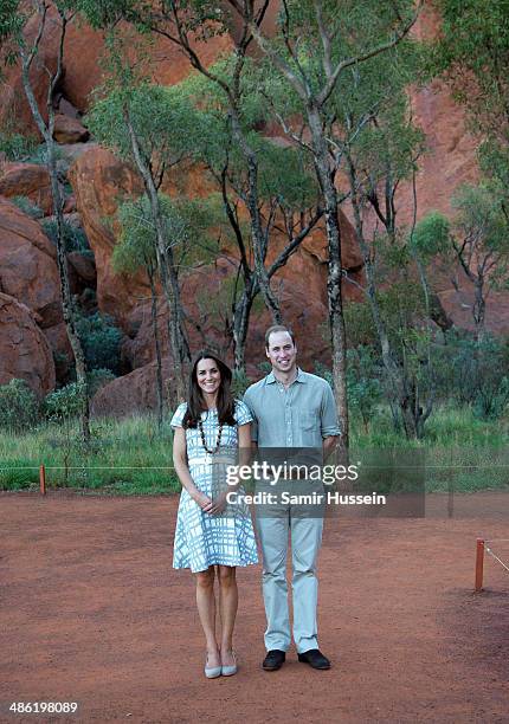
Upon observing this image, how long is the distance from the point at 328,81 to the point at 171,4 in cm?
380

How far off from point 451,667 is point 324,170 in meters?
7.87

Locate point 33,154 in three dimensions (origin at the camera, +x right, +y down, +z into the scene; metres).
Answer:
(-7.99, -7.52, 34.47)

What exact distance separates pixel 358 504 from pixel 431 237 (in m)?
21.7

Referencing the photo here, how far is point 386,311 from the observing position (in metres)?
18.8

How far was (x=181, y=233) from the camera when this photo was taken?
70.2 feet

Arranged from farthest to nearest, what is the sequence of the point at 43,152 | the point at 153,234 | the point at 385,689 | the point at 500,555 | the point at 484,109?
the point at 43,152, the point at 153,234, the point at 484,109, the point at 500,555, the point at 385,689

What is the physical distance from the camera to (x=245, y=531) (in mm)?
4742

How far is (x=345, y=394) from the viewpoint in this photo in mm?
11742

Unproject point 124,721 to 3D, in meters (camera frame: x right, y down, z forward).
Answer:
(-0.56, 1.55, 4.12)

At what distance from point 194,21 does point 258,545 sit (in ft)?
29.7

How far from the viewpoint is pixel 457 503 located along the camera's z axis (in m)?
10.7

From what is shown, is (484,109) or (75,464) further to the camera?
(484,109)

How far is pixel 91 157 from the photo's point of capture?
29.1m

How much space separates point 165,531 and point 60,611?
3.08 m

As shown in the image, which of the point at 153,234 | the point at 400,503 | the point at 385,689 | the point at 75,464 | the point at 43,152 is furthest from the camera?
the point at 43,152

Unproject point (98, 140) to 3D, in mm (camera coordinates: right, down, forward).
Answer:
(-3229, -4605, 19750)

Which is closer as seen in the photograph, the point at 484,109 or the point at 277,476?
the point at 277,476

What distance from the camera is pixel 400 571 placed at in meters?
7.32

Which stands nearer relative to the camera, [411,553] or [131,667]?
[131,667]

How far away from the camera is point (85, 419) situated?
48.3ft

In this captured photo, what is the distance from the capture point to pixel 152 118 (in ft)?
61.4

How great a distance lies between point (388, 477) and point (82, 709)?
7.95 metres
